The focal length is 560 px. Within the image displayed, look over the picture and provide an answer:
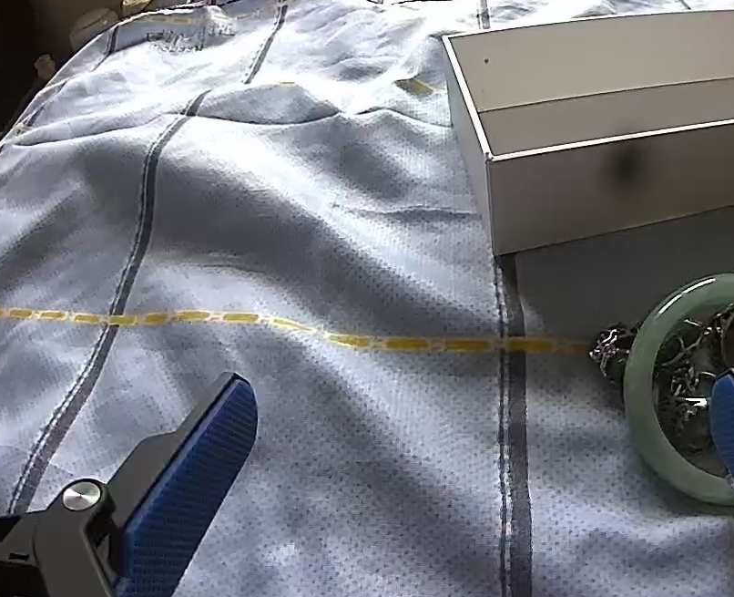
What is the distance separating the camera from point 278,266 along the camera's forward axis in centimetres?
21.9

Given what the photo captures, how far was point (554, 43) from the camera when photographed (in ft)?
0.757

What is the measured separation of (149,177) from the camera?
24.8 centimetres

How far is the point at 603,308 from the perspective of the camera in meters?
0.181

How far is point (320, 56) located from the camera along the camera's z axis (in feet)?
1.118

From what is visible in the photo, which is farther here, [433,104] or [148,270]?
[433,104]

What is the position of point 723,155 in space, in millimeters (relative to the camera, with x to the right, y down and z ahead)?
(131, -51, 172)

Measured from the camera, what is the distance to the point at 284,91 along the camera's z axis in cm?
28.8

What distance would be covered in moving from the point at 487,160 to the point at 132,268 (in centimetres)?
16.2

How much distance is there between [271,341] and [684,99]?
228 mm

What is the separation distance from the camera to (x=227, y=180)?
23.6 centimetres

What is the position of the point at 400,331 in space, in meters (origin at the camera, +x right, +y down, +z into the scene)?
(0.011, 0.011, 0.192)

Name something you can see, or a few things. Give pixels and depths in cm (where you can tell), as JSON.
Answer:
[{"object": "empty white box", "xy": [657, 118]}, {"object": "blue checked cloth", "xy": [211, 237], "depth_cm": 23.4}, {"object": "thick green bangle", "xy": [647, 391]}]

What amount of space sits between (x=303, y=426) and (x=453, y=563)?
0.207ft

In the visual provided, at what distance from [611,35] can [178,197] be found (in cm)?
21.7

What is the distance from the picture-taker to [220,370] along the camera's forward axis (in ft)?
0.636

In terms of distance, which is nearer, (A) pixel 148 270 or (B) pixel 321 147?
(A) pixel 148 270

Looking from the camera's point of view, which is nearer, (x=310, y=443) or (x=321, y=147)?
(x=310, y=443)
